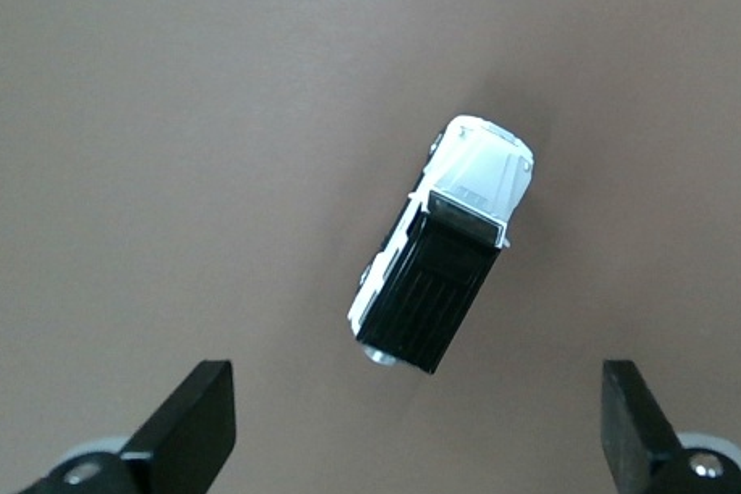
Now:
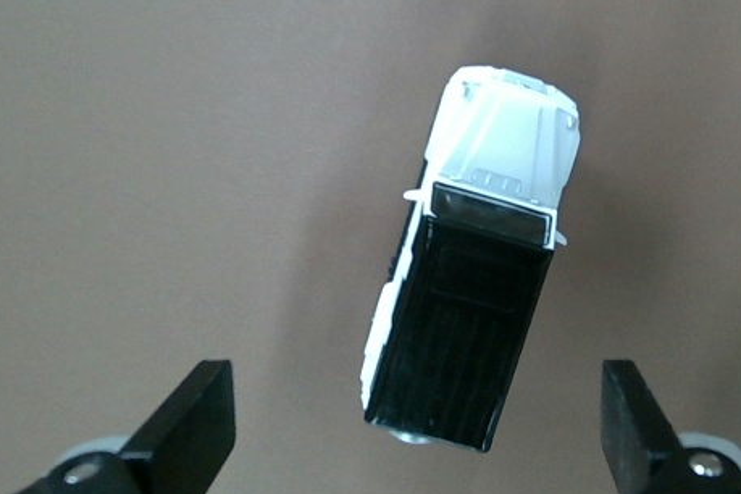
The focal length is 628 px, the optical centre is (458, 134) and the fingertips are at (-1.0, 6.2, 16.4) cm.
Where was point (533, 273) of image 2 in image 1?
[485, 262]
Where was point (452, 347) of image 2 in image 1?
[424, 300]
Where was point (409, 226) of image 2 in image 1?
[403, 216]
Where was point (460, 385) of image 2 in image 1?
[424, 326]
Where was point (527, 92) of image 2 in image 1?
[502, 141]
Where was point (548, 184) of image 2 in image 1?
[504, 205]
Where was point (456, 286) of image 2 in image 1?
[434, 261]
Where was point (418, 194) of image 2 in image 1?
[416, 195]
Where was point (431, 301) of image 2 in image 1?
[417, 268]
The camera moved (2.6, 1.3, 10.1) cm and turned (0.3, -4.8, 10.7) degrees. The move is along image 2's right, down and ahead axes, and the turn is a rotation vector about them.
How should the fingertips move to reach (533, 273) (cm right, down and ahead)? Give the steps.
Same point in image 1: (485, 262)
Lens distortion: small
With the camera's turn undone = (485, 262) rotated by (-0.3, 4.8, -10.7) degrees = (562, 254)
Shift in x = 562 - 533 = 29 px
Pixels from centre = 562 - 458 = 104 px
Depth = (focal length · move right - pixels from centre · move ahead) / shift = (628 · 2.6 - 104 · 10.1) / 29 = (1632.8 - 1050.4) / 29 = 582.4 / 29 = 20.1 cm
Right of the camera = (x - centre x) · depth / focal length = (533 - 458) · 20.1 / 628 = 2.4 cm
Down from the camera = (y - centre y) · depth / focal length = (273 - 134) · 20.1 / 628 = 4.4 cm
From the fingertips = (right, down, depth) - fingertips = (2.4, 4.4, 20.1) - (-1.0, 6.2, 16.4) = (3.4, -1.8, 3.7) cm
If I closed now, would that point be between the fingertips? no
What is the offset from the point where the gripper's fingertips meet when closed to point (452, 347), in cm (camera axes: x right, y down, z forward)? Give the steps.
Same point in image 1: (424, 300)
Lens distortion: small
With the camera's turn undone = (424, 300) rotated by (-0.3, 4.8, -10.7) degrees = (508, 302)
Shift in x = 508 - 452 = 56 px
Pixels from centre = 508 - 458 = 50 px
Depth = (focal length · move right - pixels from centre · move ahead) / shift = (628 · 2.6 - 50 · 10.1) / 56 = (1632.8 - 505) / 56 = 1127.8 / 56 = 20.1 cm
Right of the camera = (x - centre x) · depth / focal length = (452 - 458) · 20.1 / 628 = -0.2 cm
Down from the camera = (y - centre y) · depth / focal length = (347 - 134) · 20.1 / 628 = 6.8 cm
From the fingertips = (right, down, depth) - fingertips = (-0.2, 6.8, 20.1) - (-1.0, 6.2, 16.4) = (0.8, 0.6, 3.7) cm
If I closed now, would that point be between the fingertips? no
